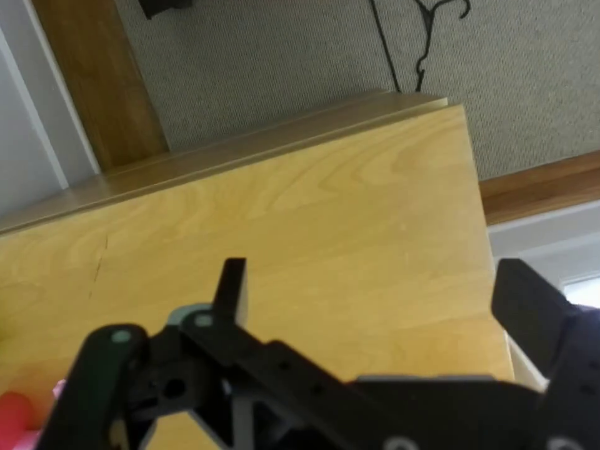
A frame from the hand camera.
**From the camera's viewpoint, is the point at (573, 385) closer in than the point at (111, 62)? Answer yes or no.**
Yes.

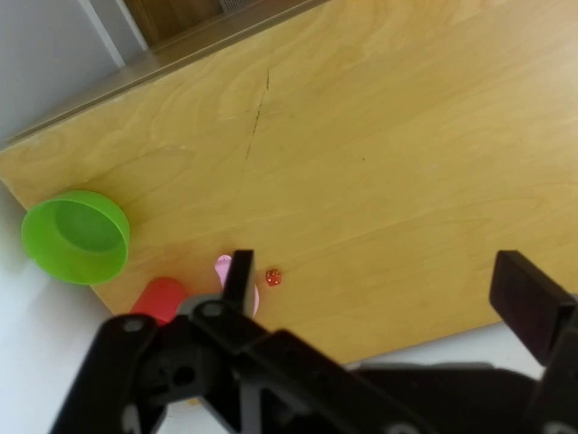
**From the camera's viewpoint, is the point at (379, 396) closer in than the point at (53, 297)? Answer yes or no.**
Yes.

